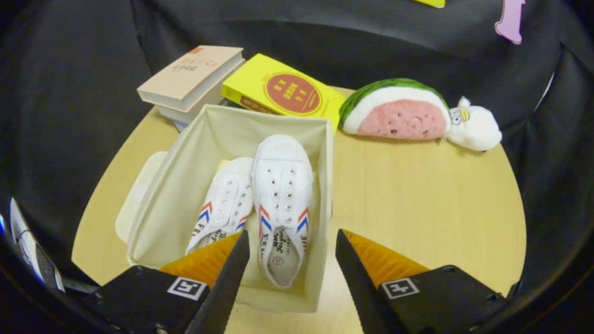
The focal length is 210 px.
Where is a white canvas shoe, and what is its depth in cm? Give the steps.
Position in the image: (282, 172)
Edge pixels: (258, 213), (309, 209)
Size in the image = sqrt((309 - 258)^2 + (213 - 209)^2) = 51 px
Actual size ≈ 5.5 cm
Distance from the camera = focal length * actual size / size in the image = 210 * 5.5 / 51 = 22.6 cm
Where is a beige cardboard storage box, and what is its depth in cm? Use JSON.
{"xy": [223, 136], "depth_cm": 30.2}
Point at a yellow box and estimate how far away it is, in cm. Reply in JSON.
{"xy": [274, 89], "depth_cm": 41.6}
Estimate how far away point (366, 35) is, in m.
0.534
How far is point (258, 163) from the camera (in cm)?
24.9
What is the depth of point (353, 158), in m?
0.423
